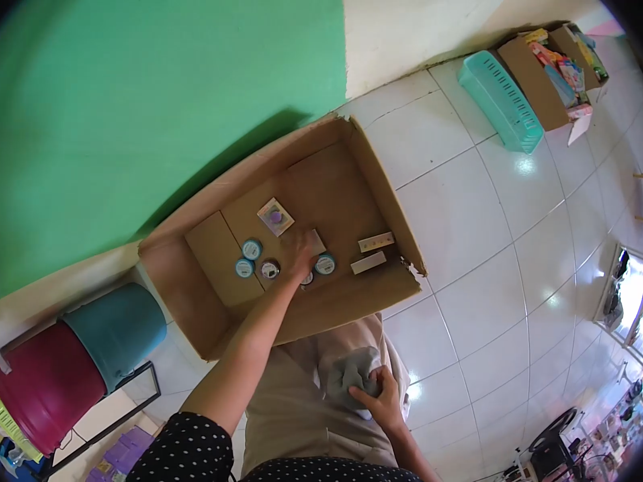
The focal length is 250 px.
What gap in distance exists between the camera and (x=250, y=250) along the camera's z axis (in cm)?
63.7

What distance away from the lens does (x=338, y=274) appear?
2.056 ft

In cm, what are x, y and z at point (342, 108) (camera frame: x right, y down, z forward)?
(5.6, -33.0, 55.3)

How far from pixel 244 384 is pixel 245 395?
0.012m

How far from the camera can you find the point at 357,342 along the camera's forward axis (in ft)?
1.651

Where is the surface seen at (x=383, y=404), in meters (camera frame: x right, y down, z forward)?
(0.096, 0.243, 0.304)

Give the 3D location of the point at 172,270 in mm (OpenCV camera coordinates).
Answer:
(-367, 71, 527)

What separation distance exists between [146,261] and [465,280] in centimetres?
85.7

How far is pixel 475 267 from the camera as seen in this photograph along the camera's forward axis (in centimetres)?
60.5

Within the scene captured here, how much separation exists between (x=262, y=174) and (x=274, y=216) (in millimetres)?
115

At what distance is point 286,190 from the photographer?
0.623 m

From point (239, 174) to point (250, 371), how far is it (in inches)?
14.19

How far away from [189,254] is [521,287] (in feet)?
3.423

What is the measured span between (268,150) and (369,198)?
28.0 centimetres

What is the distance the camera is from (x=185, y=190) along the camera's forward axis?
0.480 meters

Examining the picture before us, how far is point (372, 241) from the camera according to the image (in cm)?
55.2

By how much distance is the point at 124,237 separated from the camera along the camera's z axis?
0.448 m

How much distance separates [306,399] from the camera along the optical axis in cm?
42.0
